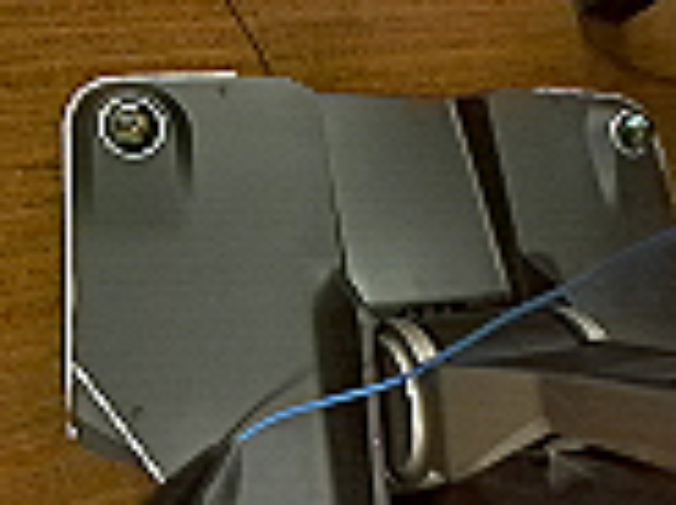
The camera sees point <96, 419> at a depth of 37 cm.
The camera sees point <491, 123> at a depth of 54 cm.
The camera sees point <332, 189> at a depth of 46 cm.
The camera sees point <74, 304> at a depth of 38 cm.
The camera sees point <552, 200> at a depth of 54 cm.
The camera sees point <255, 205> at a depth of 44 cm.
